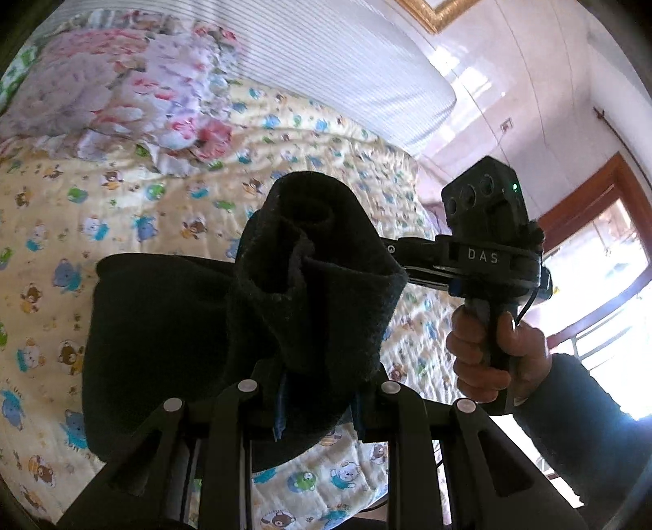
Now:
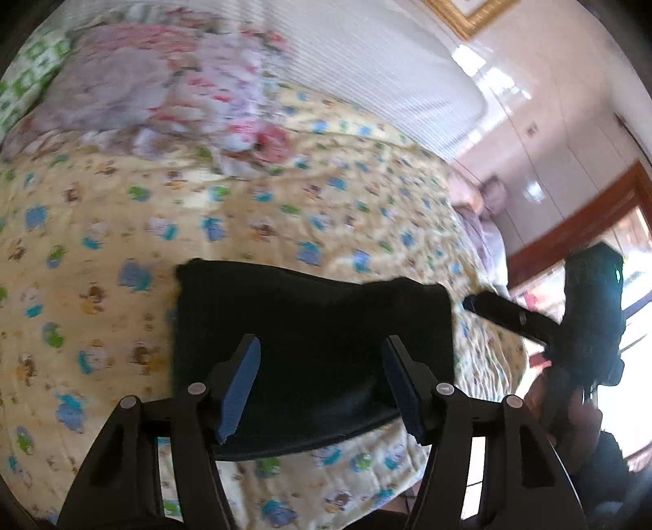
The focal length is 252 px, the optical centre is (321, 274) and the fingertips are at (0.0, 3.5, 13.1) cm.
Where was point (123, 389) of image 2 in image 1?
[53, 388]
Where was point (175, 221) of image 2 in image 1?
[108, 221]
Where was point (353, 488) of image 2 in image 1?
[293, 508]
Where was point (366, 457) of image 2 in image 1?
[306, 475]
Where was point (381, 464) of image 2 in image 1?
[327, 482]
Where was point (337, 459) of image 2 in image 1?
[271, 477]
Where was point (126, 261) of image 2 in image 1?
[60, 261]
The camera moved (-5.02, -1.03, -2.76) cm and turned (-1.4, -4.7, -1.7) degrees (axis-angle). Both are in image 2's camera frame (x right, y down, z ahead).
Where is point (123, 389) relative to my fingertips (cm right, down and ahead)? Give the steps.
Same point in image 1: (53, 388)
Lens distortion: too large to triangulate
Depth by eye ~ 14.1 cm
Right of the camera ~ -16.1 cm
Down from the camera ~ 9.4 cm
Offset = (right, down, depth) - fingertips = (-16.1, 9.4, 14.1) - (0.0, 3.5, 13.1) = (-16.1, 5.9, 1.0) cm
Between the fingers? no
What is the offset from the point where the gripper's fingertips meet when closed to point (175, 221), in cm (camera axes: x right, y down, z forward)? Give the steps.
Same point in image 1: (108, 221)
Lens distortion: too large to triangulate
Depth by eye ~ 23.1 cm
Right of the camera ~ -15.4 cm
Down from the camera ~ -5.6 cm
Offset = (right, down, depth) - fingertips = (-15.4, -5.6, 23.1) - (0.0, 3.5, 13.1) = (-15.4, -9.1, 10.0) cm
Between the fingers? no
